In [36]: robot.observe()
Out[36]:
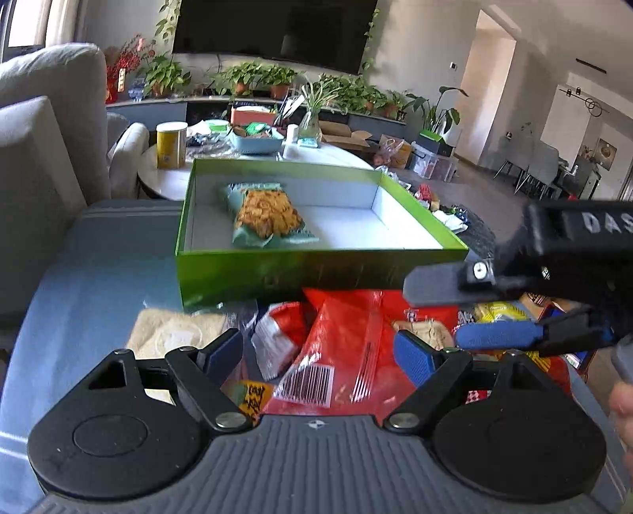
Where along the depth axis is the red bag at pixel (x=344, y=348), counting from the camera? Around 15.6cm.
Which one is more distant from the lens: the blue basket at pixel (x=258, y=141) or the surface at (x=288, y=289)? The blue basket at pixel (x=258, y=141) is the farther one.
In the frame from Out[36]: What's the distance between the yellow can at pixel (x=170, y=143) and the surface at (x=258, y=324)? ~61.2cm
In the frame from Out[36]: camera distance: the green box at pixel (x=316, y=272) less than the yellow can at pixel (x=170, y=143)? Yes.
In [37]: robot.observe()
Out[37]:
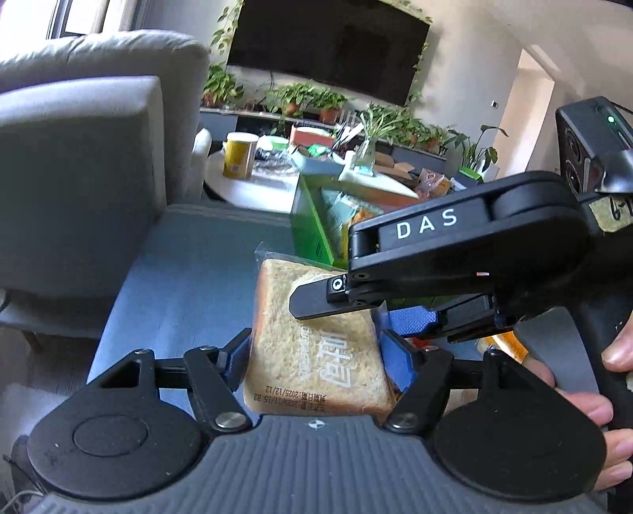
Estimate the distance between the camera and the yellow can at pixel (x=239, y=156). About 68.0cm from the camera.
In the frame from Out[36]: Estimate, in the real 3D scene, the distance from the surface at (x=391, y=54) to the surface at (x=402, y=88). About 37.4cm, straight-line.
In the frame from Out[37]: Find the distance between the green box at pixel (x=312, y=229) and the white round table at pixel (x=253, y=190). The distance is about 46.5cm.
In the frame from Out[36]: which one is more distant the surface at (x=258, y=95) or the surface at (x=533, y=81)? The surface at (x=533, y=81) is more distant.
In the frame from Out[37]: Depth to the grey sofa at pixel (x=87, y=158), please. The camera is 20.8cm from the grey sofa at pixel (x=87, y=158).
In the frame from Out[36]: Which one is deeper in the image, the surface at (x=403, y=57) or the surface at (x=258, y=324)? the surface at (x=403, y=57)
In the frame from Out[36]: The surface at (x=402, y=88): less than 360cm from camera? Yes.
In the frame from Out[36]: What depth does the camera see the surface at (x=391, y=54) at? 211.5cm, roughly.
